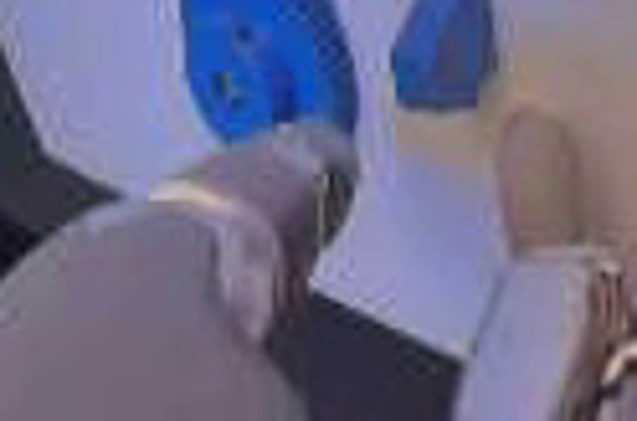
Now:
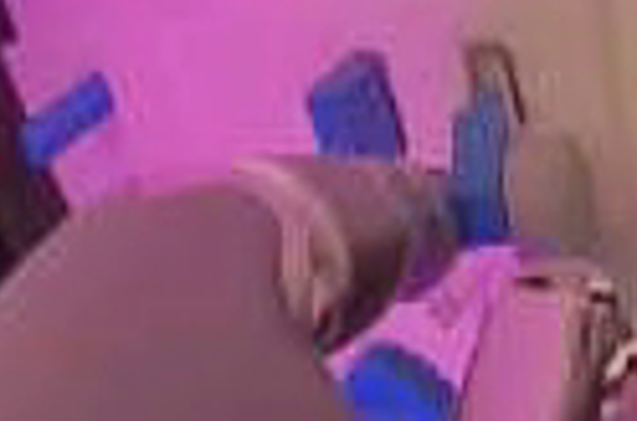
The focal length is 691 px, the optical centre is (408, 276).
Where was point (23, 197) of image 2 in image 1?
out of view
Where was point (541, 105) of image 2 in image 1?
out of view
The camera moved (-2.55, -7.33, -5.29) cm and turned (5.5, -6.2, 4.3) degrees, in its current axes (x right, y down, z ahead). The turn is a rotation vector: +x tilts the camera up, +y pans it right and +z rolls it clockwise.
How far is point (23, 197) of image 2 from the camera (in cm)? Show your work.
Same point in image 1: out of view, so can't triangulate
Depth ≈ 48.0 cm
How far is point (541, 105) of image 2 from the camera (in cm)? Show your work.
Same point in image 1: out of view, so can't triangulate
Depth ≈ 14.2 cm
